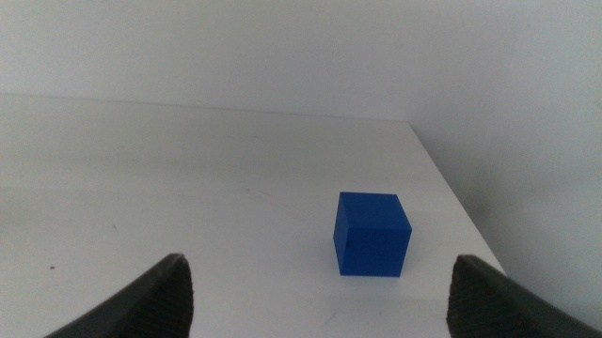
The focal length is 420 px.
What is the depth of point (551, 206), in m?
0.507
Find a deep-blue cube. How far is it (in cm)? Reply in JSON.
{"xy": [372, 229], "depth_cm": 32.1}
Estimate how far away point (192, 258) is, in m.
0.348
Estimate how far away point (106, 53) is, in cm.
59.2
